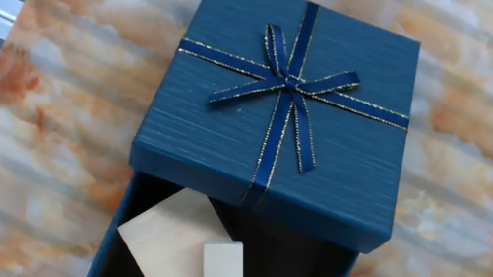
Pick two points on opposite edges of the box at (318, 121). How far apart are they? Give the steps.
Real size ≈ 14.8 cm
Endpoints: (170, 67), (403, 153)
Size in the image = √((403 − 170)² + (153 − 67)²) = 248 px
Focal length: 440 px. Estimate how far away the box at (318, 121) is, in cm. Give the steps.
Depth = focal length × real size / size in the image = 440 × 14.8 / 248 = 26.3 cm
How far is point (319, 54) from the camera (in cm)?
28.7
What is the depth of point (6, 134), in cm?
34.1
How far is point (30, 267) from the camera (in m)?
0.345
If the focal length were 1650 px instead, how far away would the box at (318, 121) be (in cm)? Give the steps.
Depth = focal length × real size / size in the image = 1650 × 14.8 / 248 = 98.5 cm
